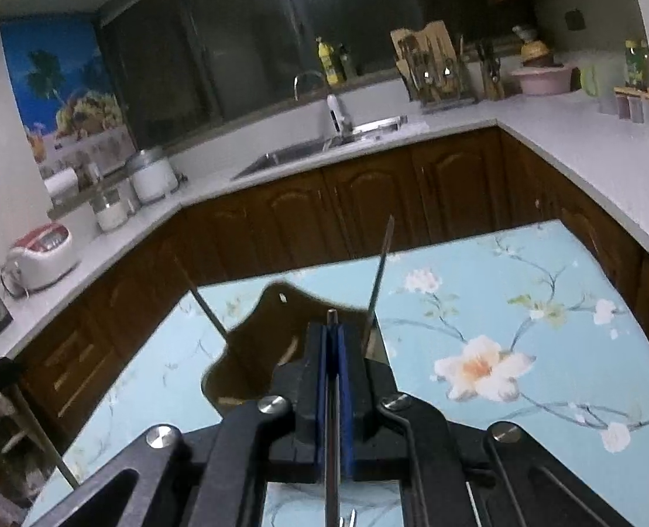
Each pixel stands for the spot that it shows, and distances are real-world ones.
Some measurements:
The distance separating the spot at pixel (136, 89) and the spot at pixel (270, 372) is roughly 245 cm.
The vector from the spot at pixel (241, 376) to the spot at pixel (481, 37) has a length of 194 cm.
Given the spot at pixel (136, 89) and the spot at pixel (61, 98), the farther one from the lens is the spot at pixel (136, 89).
From the look of it, the spot at pixel (481, 37) is 148 cm from the camera.
With the spot at pixel (241, 376) set to zero depth, the spot at pixel (171, 299) sits at 113 cm.
The spot at pixel (182, 415) lies at a distance from the spot at pixel (61, 98) of about 211 cm.
